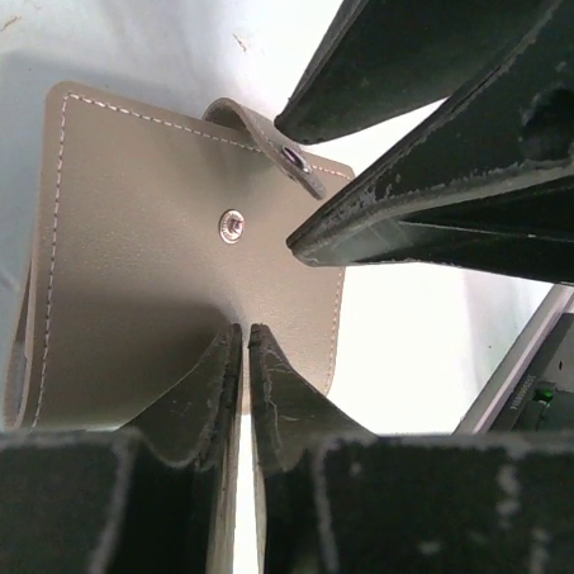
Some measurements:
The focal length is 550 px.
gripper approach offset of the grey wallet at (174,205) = 0.6 inches.
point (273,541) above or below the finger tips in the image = Below.
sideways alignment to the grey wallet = Left: 0.7 inches.
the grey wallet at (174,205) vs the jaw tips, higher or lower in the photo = Higher.
